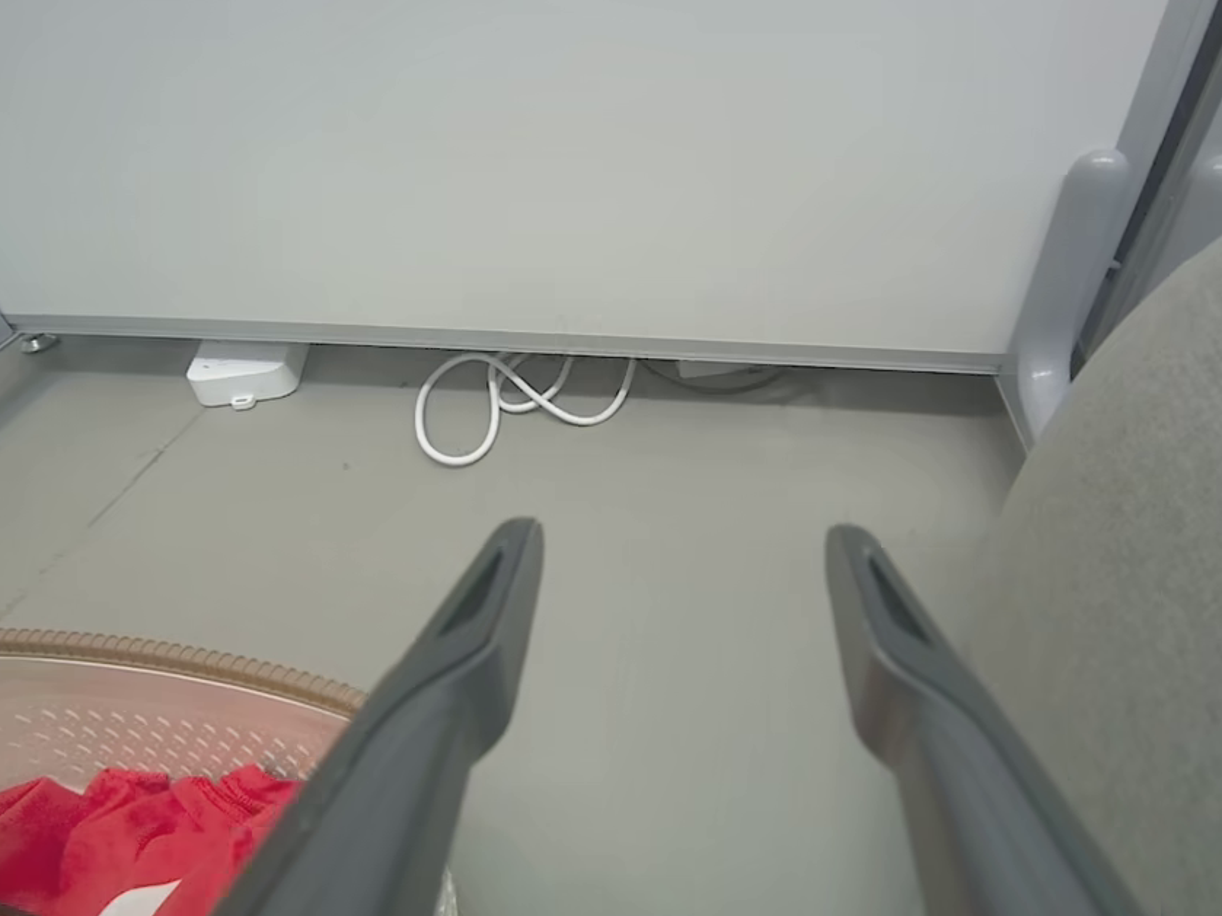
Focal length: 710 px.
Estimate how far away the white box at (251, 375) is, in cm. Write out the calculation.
True span ≈ 10.3 cm
Edge pixels: (187, 373), (300, 378)
Span in the image = √((300 − 187)² + (378 − 373)²) = 113 px
Distance from the camera = focal length × true span / span in the image = 710 × 10.3 / 113 = 64.7 cm
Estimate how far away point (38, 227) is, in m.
0.590
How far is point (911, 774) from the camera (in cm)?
7.6
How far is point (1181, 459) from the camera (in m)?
0.201
